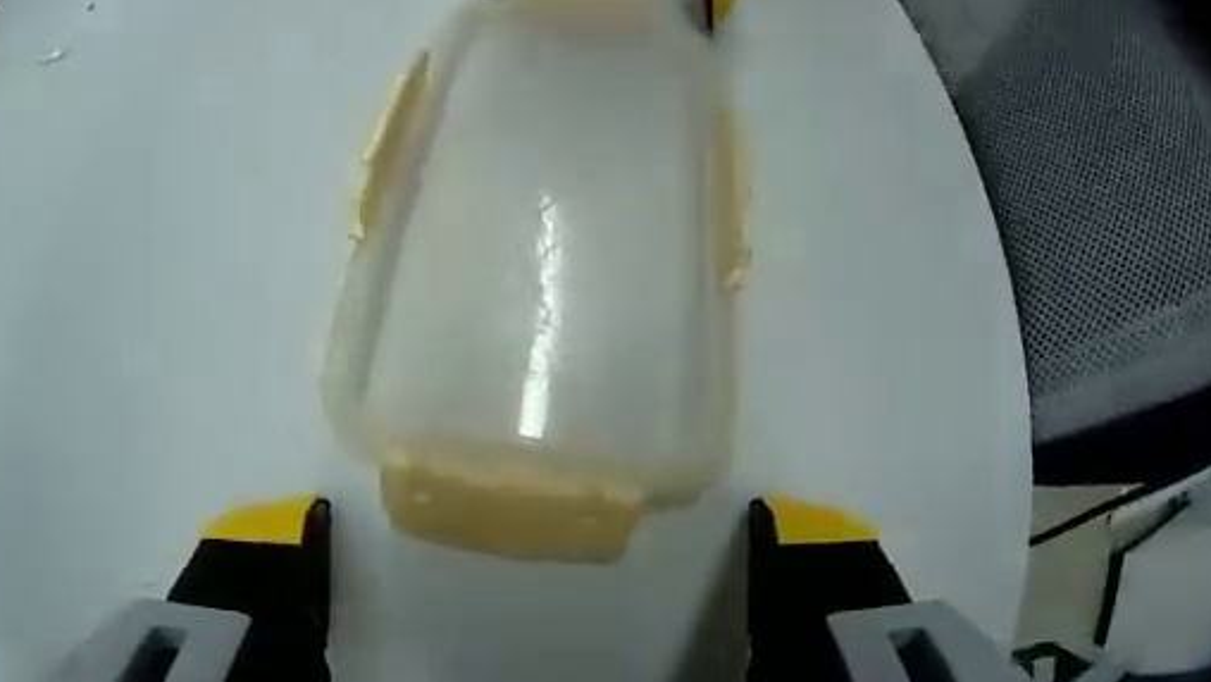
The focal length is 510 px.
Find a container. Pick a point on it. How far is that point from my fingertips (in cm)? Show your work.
Where the fingertips would meet: pixel (554, 463), depth ≈ 12.4 cm
Container: pixel (532, 358), depth ≈ 13.6 cm
Forward = object depth − fingertip depth = 13.6 − 12.4 = 1.2 cm
Right of the fingertips ≈ -0.6 cm
Down from the fingertips ≈ -2.6 cm
Distance = √(forward² + right² + down²) = √(1.2² + (-0.6)² + (-2.6)²) = 2.9 cm
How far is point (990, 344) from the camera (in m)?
0.140
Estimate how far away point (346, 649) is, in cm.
9.9
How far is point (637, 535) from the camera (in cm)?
11.7
